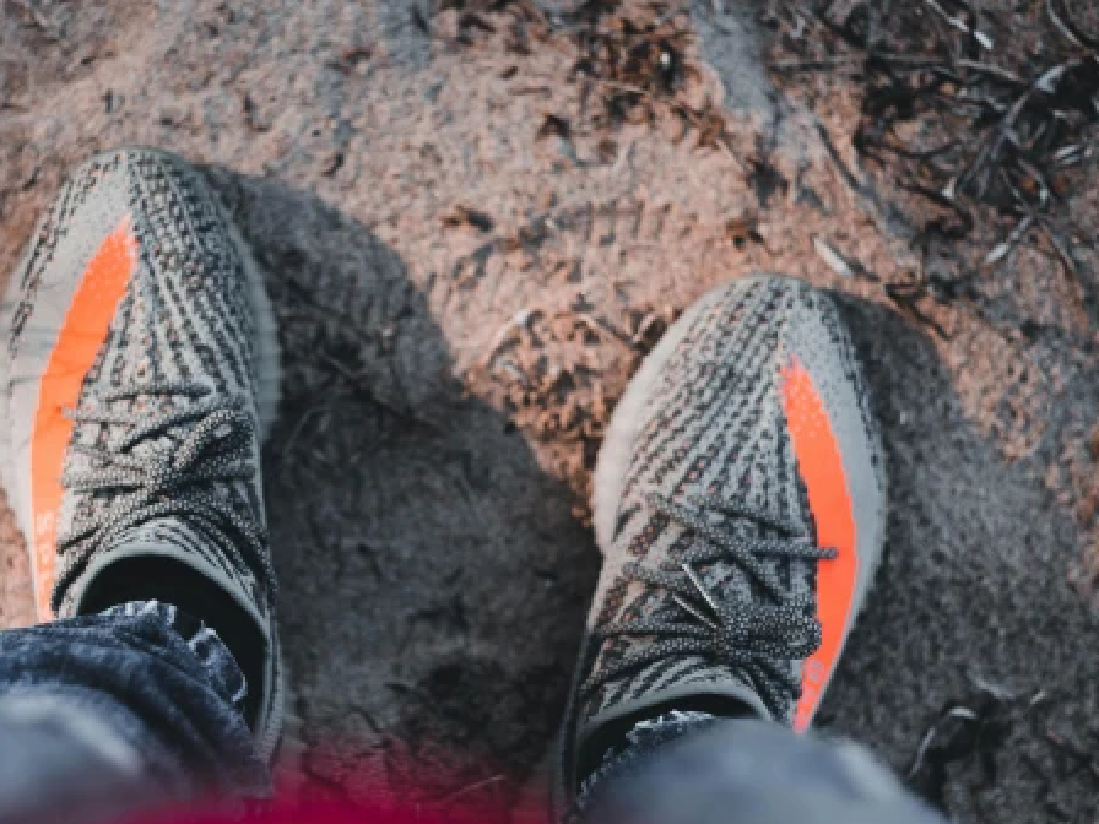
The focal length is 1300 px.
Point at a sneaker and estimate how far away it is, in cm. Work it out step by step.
Pixel: (143, 410)
Edges: (104, 155), (266, 754)
Span in the image = √((266 − 104)² + (754 − 155)²) = 621 px
True span ≈ 24.9 cm
Depth = focal length × true span / span in the image = 1300 × 24.9 / 621 = 52.1 cm
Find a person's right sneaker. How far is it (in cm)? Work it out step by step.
Pixel: (727, 526)
Edges: (565, 815), (805, 285)
Span in the image = √((805 − 565)² + (815 − 285)²) = 582 px
True span ≈ 23.1 cm
Depth = focal length × true span / span in the image = 1300 × 23.1 / 582 = 51.6 cm
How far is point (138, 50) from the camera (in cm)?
51.6
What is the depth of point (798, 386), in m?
0.514
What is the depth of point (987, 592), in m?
0.516
